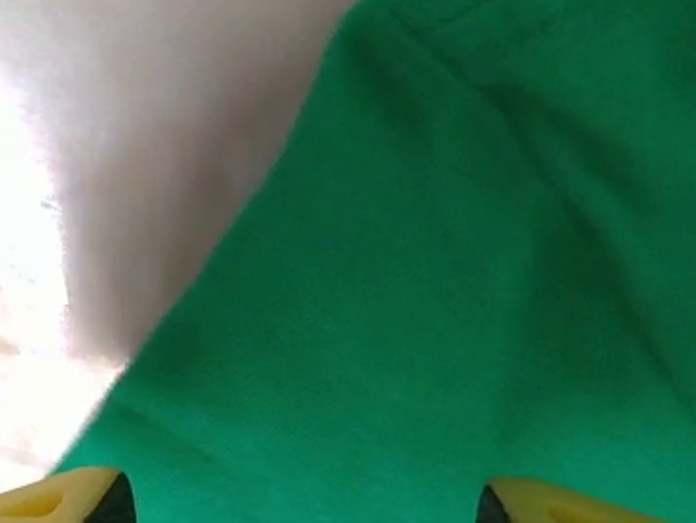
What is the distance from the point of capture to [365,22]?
87 millimetres

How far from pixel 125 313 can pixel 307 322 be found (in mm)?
25

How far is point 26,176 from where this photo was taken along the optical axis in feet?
0.307

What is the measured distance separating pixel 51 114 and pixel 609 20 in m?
0.066

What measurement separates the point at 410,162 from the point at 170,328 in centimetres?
3.9

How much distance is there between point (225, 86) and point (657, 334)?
0.066 m

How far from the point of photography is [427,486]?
115mm

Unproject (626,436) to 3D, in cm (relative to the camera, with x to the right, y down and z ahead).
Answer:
(3.9, 2.5, 11.2)

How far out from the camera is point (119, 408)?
109mm

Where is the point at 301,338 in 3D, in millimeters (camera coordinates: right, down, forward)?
(-6, 10, 104)

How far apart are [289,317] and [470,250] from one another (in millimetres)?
25

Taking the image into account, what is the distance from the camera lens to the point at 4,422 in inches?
4.35

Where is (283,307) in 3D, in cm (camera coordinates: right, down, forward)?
(-0.9, 0.6, 10.2)

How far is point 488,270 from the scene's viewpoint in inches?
3.95

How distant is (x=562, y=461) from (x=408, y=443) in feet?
0.073

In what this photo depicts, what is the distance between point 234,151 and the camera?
0.305 ft

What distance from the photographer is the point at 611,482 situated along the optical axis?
115 millimetres

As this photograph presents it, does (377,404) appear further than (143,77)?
Yes

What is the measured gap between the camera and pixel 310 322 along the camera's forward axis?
0.103 metres
